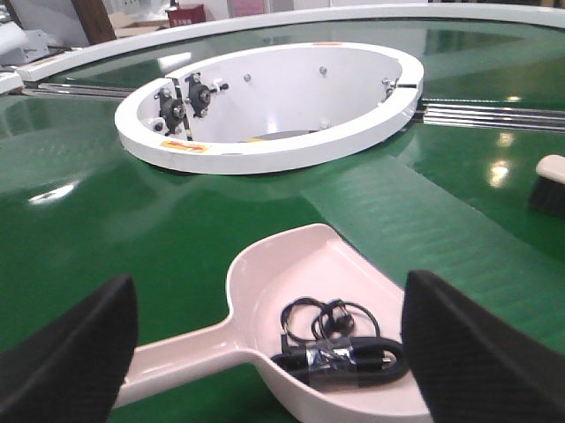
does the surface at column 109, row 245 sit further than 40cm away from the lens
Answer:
yes
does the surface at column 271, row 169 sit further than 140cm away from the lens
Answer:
no
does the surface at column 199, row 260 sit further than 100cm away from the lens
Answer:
no
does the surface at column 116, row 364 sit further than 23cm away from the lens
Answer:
no
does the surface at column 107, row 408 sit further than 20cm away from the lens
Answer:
no
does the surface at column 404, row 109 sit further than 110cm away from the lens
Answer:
no
